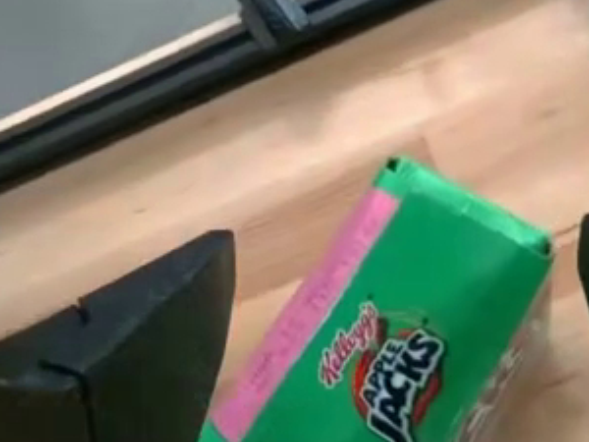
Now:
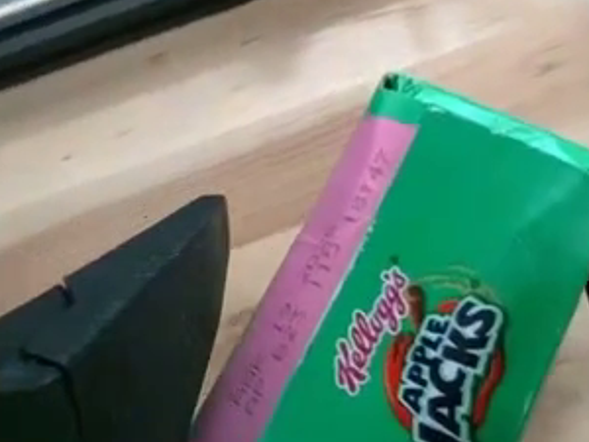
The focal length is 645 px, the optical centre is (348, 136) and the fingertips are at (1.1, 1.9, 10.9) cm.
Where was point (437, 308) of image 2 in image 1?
[395, 335]
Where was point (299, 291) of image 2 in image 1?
[303, 311]
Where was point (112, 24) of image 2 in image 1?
[172, 96]
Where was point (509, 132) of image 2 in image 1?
[468, 211]
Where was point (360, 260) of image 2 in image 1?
[347, 293]
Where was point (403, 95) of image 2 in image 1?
[398, 175]
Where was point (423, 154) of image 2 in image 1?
[402, 222]
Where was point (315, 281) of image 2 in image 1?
[314, 305]
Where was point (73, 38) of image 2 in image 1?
[140, 110]
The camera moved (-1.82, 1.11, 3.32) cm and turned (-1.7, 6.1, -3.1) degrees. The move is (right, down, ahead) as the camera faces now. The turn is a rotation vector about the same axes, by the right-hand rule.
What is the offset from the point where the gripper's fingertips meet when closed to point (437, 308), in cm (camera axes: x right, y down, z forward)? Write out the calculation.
In image 1: (395, 335)
Lens distortion: small
Without the rotation = (395, 335) rotated by (1.7, -6.1, 3.1) degrees = (316, 314)
Disparity in x = 316 - 437 = -121 px
Pixels from centre = 316 - 348 = -32 px
Depth = (focal length × move right - pixels from centre × move ahead) / disparity = (645 × (-1.82) - (-32) × 3.32) / (-121) = (-1173.9 - (-106.24)) / (-121) = -1067.66 / (-121) = 8.8 cm
Right of the camera = (x - centre x) × depth / focal length = (437 - 348) × 8.8 / 645 = 1.2 cm
Down from the camera = (y - centre y) × depth / focal length = (308 - 136) × 8.8 / 645 = 2.3 cm
From the fingertips = (right, down, depth) - fingertips = (1.2, 2.3, 8.8) - (1.1, 1.9, 10.9) = (0.1, 0.4, -2.1) cm
Between the fingers? yes
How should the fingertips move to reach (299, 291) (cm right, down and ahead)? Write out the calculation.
In image 1: (303, 311)
Lens distortion: small
Without the rotation = (303, 311) rotated by (1.7, -6.1, 3.1) degrees = (225, 288)
Disparity in x = 225 - 299 = -74 px
Pixels from centre = 225 - 348 = -123 px
Depth = (focal length × move right - pixels from centre × move ahead) / disparity = (645 × (-1.82) - (-123) × 3.32) / (-74) = (-1173.9 - (-408.36)) / (-74) = -765.54 / (-74) = 10.3 cm
Right of the camera = (x - centre x) × depth / focal length = (299 - 348) × 10.3 / 645 = -0.8 cm
Down from the camera = (y - centre y) × depth / focal length = (291 - 136) × 10.3 / 645 = 2.5 cm
From the fingertips = (right, down, depth) - fingertips = (-0.8, 2.5, 10.3) - (1.1, 1.9, 10.9) = (-1.9, 0.6, -0.6) cm
Between the fingers? yes
